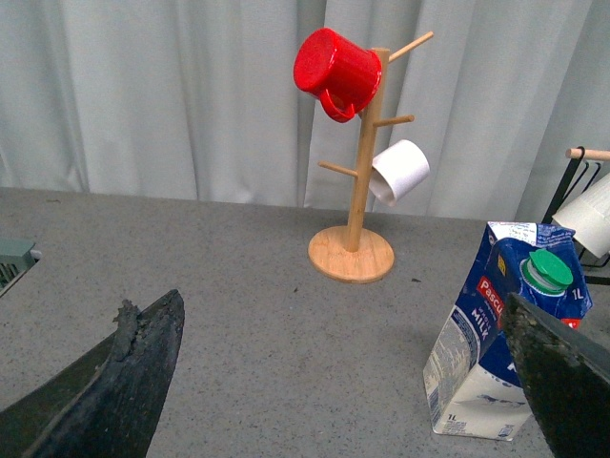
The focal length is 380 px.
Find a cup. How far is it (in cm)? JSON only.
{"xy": [401, 167], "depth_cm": 50.0}
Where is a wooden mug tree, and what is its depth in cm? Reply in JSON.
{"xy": [348, 253], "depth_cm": 57.6}
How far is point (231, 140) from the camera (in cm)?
64.5
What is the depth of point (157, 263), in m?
0.549
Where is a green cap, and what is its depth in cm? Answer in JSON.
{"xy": [547, 272], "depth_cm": 25.8}
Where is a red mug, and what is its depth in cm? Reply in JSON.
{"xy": [339, 72], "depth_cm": 37.9}
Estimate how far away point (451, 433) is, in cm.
36.0
